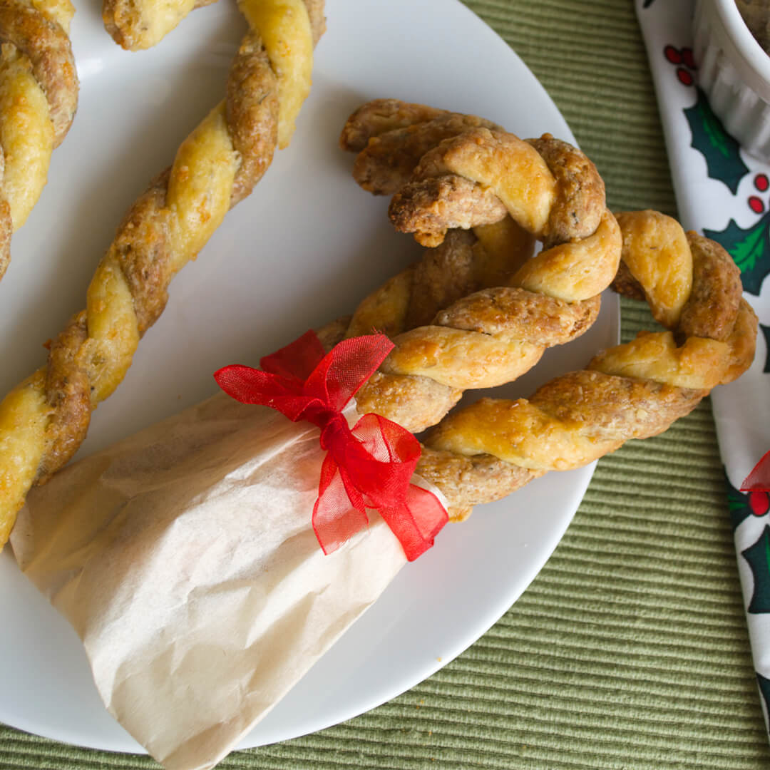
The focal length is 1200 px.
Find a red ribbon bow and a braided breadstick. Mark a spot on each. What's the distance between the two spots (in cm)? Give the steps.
Red ribbon bow: pixel (348, 451), depth: about 35.4 cm
Braided breadstick: pixel (612, 376), depth: about 38.2 cm
Offset across the image: about 8.6 cm
Depth offset = 38.2 - 35.4 = 2.8 cm
Distance = sqrt(offset across the image^2 + depth offset^2) = sqrt(8.6^2 + 2.8^2) = 9.0 cm
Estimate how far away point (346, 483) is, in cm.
35.5
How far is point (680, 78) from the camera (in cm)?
44.7
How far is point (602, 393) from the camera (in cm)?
37.6
